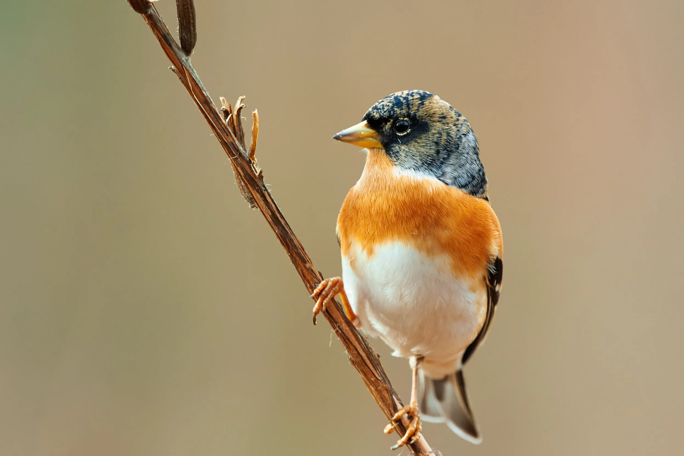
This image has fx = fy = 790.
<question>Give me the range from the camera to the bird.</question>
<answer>10.6 inches.</answer>
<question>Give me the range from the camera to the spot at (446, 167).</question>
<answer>11.1 inches.</answer>
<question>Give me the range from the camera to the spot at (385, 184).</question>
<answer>10.7 inches.</answer>
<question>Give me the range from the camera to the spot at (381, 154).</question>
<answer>10.9 inches.</answer>
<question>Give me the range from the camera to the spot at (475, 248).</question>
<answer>11.2 inches.</answer>
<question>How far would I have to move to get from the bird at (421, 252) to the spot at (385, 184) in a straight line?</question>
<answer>1.0 inches.</answer>
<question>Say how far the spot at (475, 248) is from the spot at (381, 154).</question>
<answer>1.9 inches.</answer>
